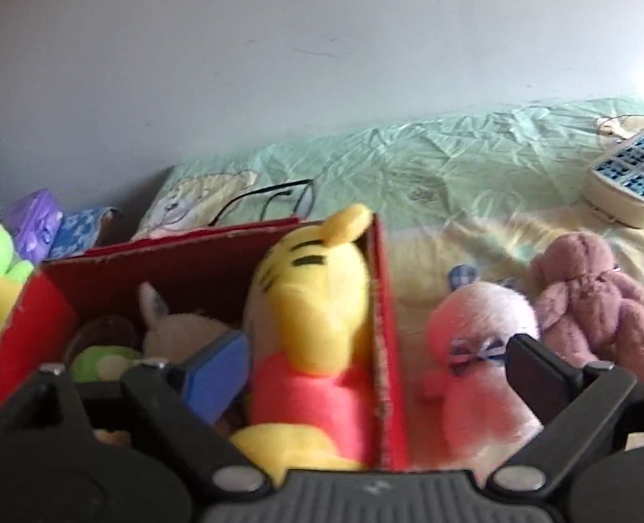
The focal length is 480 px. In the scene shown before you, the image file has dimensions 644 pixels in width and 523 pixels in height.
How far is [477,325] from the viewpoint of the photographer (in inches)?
12.08

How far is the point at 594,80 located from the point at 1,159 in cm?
104.7

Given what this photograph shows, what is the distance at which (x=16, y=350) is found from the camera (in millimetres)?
321

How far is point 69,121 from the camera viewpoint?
702 millimetres

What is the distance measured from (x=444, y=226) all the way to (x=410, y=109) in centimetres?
25.3

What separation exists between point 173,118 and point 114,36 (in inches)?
6.32

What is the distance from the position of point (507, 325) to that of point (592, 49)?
51.2cm

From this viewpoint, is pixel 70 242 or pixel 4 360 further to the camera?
pixel 70 242

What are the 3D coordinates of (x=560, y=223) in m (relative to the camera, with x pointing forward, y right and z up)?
(0.446, 0.242, 0.036)

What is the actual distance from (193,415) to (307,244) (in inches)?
7.36

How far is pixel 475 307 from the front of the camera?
31.1cm

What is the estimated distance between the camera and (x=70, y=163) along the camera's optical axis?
29.86 inches

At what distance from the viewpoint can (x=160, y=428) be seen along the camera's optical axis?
0.076 m

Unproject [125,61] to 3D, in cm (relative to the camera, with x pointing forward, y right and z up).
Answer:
(63.3, -30.5, 29.0)

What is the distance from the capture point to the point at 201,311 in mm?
382

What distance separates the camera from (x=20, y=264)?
1.763 feet

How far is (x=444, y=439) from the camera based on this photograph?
12.48 inches

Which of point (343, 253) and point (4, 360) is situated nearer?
point (343, 253)

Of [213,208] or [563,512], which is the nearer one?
[563,512]

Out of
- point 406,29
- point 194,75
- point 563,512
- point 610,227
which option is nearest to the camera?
point 563,512

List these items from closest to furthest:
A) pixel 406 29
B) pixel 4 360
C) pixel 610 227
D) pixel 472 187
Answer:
pixel 4 360 → pixel 610 227 → pixel 472 187 → pixel 406 29

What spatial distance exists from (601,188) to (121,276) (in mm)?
462

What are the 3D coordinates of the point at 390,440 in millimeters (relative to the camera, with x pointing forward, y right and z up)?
(201, 29, -80)
